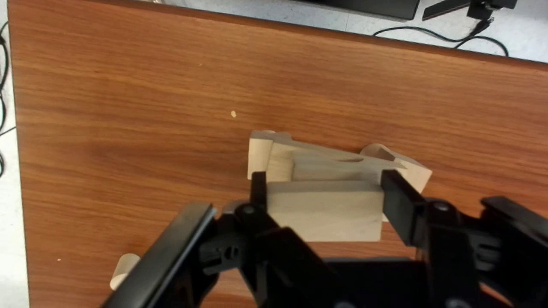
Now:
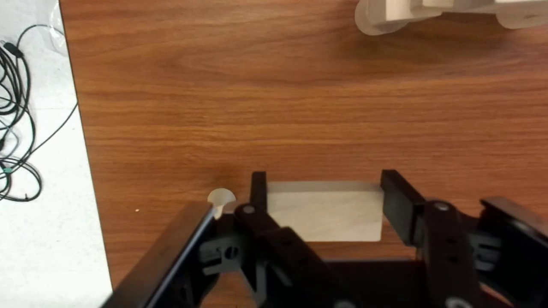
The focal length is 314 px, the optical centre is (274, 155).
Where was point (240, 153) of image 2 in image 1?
[150, 229]
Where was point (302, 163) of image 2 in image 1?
hidden
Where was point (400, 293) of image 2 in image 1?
on the gripper
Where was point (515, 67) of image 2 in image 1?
hidden
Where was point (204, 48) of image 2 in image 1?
[129, 147]
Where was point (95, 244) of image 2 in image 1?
hidden
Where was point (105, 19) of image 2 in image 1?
[51, 110]
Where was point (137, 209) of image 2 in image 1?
[59, 259]
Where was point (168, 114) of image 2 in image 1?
[94, 190]
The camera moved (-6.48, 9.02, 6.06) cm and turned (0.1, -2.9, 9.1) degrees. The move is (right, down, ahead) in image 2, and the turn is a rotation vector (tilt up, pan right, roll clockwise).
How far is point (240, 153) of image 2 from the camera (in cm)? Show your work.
Match in image 1: (150, 229)
Lens distortion: small
Corrected for the turn = (150, 229) rotated by (-0.1, 2.9, -9.1) degrees = (181, 245)
Parallax in y = 245 − 153 = 92 px
Pixels from centre = 245 − 155 = 90 px
Depth = (focal length × move down − pixels from centre × move ahead) / parallax = (314 × 9.02 − 90 × 6.06) / 92 = (2832.28 − 545.4) / 92 = 2286.88 / 92 = 24.9 cm
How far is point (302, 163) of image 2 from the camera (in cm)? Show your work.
Match in image 1: hidden, so can't triangulate
Estimated depth ≈ 24.9 cm
